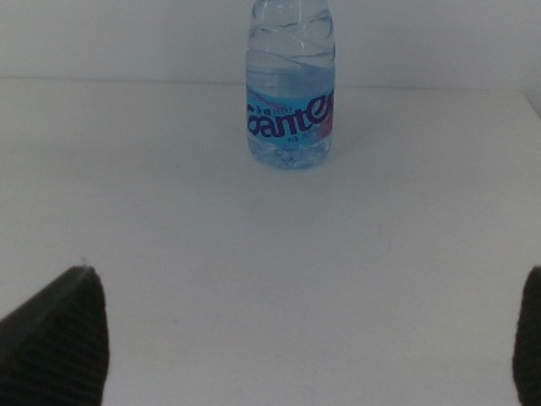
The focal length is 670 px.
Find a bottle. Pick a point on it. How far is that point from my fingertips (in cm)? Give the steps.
Where the fingertips would meet: pixel (308, 322), depth ~ 11.9 cm
Bottle: pixel (292, 50), depth ~ 47.4 cm
Ahead = object depth - fingertip depth = 47.4 - 11.9 = 35.5 cm
Right of the fingertips ~ 1.1 cm
Down from the fingertips ~ -9.6 cm
Distance = sqrt(ahead**2 + right**2 + down**2) = sqrt(35.5**2 + 1.1**2 + (-9.6)**2) = 36.8 cm
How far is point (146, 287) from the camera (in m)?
0.389
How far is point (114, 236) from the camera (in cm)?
43.1
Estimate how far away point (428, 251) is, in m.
0.427
